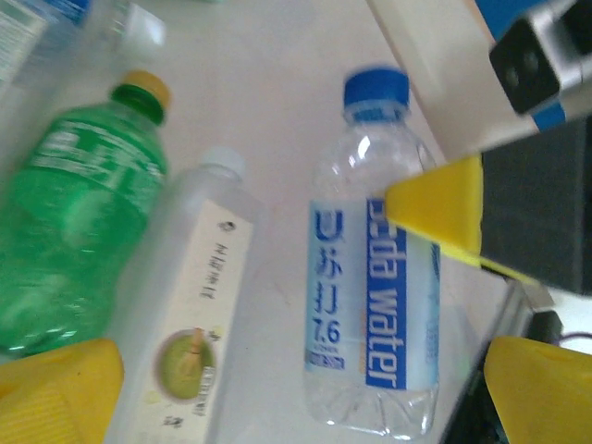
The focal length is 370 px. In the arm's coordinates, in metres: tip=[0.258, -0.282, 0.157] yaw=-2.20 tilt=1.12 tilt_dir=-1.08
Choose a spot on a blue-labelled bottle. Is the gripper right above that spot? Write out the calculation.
Blue-labelled bottle: at (373, 291)
Going straight down, the gripper lands at: (167, 380)
Gap right in the image: about 0.054 m
Gap up in the image: about 0.032 m
Image right, in the arm's axes = (cos(yaw), sin(yaw)) = (cos(-2.20), sin(-2.20)) = (-0.589, -0.808)
Image up, in the arm's axes = (-sin(yaw), cos(yaw)) = (0.808, -0.589)
Move = gap right * image right + gap up * image up = 0.054 * (-0.589, -0.808) + 0.032 * (0.808, -0.589) = (-0.006, -0.062) m
Goal = tip + move = (0.258, -0.282) + (-0.006, -0.062) = (0.252, -0.344) m
Length of the move = sqrt((-0.006)^2 + (-0.062)^2) = 0.062 m
Lined up (within 0.02 m)? 0.062 >= 0.02, so no
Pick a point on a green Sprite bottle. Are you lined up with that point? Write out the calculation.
Green Sprite bottle: at (79, 203)
Going straight down, the gripper lands at: (167, 380)
Gap right in the image: about -0.051 m
Gap up in the image: about 0.065 m
Image right, in the arm's axes = (cos(yaw), sin(yaw)) = (cos(-2.20), sin(-2.20)) = (-0.589, -0.808)
Image up, in the arm's axes = (-sin(yaw), cos(yaw)) = (0.808, -0.589)
Move = gap right * image right + gap up * image up = -0.051 * (-0.589, -0.808) + 0.065 * (0.808, -0.589) = (0.083, 0.003) m
Goal = tip + move = (0.258, -0.282) + (0.083, 0.003) = (0.341, -0.279) m
Length of the move = sqrt(0.083^2 + 0.003^2) = 0.083 m
Lined up (within 0.02 m)? 0.083 >= 0.02, so no
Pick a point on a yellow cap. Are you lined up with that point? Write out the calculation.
Yellow cap: at (142, 79)
Going straight down, the gripper lands at: (167, 380)
Gap right in the image: about -0.038 m
Gap up in the image: about 0.158 m
Image right, in the arm's axes = (cos(yaw), sin(yaw)) = (cos(-2.20), sin(-2.20)) = (-0.589, -0.808)
Image up, in the arm's axes = (-sin(yaw), cos(yaw)) = (0.808, -0.589)
Move = gap right * image right + gap up * image up = -0.038 * (-0.589, -0.808) + 0.158 * (0.808, -0.589) = (0.150, -0.062) m
Goal = tip + move = (0.258, -0.282) + (0.150, -0.062) = (0.408, -0.344) m
Length of the move = sqrt(0.150^2 + (-0.062)^2) = 0.162 m
Lined up (within 0.02 m)? 0.162 >= 0.02, so no
